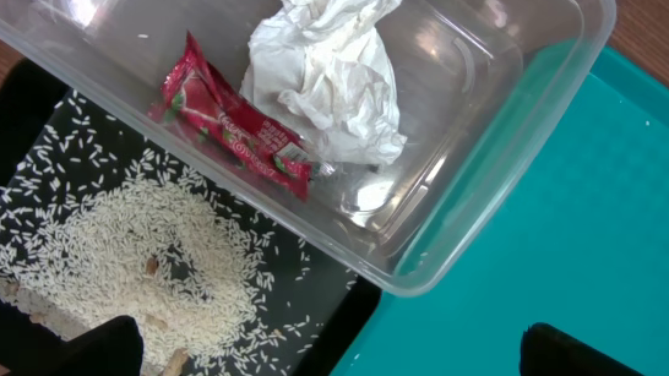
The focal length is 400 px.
(1) Estimate depth: the point at (540, 294). Measure in mm. Just the number.
Solution: 309
(2) Between the point at (80, 212) and the point at (587, 339), how far is it (mm)? Just the number.
Solution: 401
(3) At what distance from the camera does the point at (587, 339) appear (mm)? Just the number.
Solution: 314
(4) Depth reading at the point at (472, 139) (mm)? Just the number.
Solution: 291
(5) The point at (540, 294) to the point at (594, 309), how far (mm)? Just the number.
Solution: 48
